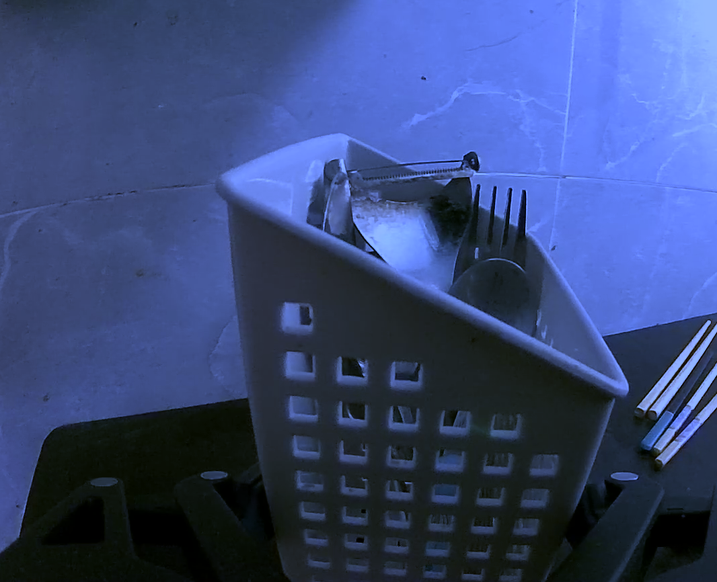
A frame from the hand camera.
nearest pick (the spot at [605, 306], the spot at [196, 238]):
the spot at [196, 238]
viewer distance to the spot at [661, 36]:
318 mm
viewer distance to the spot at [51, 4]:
216 mm
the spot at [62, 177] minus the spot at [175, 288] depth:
-47 mm
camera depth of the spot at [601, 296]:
407 mm
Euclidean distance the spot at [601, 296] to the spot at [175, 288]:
354 mm
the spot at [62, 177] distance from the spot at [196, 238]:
96 mm
